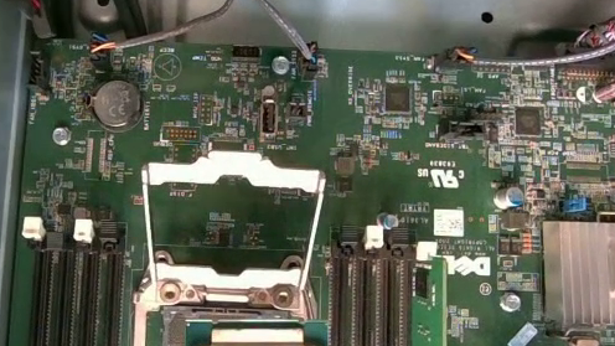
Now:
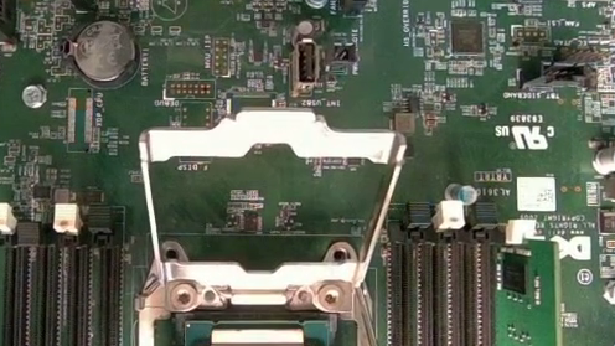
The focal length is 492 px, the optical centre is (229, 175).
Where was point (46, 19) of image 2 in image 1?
[72, 76]
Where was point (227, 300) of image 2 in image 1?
[203, 297]
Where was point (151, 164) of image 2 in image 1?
[150, 187]
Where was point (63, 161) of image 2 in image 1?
[82, 186]
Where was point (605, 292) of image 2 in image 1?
[501, 301]
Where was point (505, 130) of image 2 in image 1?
[425, 172]
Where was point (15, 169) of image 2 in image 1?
[44, 191]
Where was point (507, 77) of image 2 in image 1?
[428, 131]
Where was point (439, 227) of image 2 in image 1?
[365, 246]
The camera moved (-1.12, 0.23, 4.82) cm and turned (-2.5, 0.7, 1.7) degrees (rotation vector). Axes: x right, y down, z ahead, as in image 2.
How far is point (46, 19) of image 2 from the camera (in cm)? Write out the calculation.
Match in image 1: (72, 76)
Lens distortion: small
Without the rotation = (72, 76) rotated by (2.5, -0.7, -1.7) degrees = (61, 58)
Parallax in y = 58 - 19 = 39 px
Pixels from centre = 58 - 175 = -117 px
Depth = (focal length × move down - pixels from centre × move ahead) / parallax = (492 × 0.23 - (-117) × 4.82) / 39 = (113.16 - (-563.94)) / 39 = 677.1 / 39 = 17.4 cm
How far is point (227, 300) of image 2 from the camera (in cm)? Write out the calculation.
Match in image 1: (203, 297)
Lens distortion: small
Without the rotation = (203, 297) rotated by (2.5, -0.7, -1.7) degrees = (201, 275)
Parallax in x = 201 - 227 = -26 px
Pixels from centre = 201 - 229 = -28 px
Depth = (focal length × move right - pixels from centre × move ahead) / parallax = (492 × (-1.12) - (-28) × 4.82) / (-26) = (-551.04 - (-134.96)) / (-26) = -416.08 / (-26) = 16.0 cm
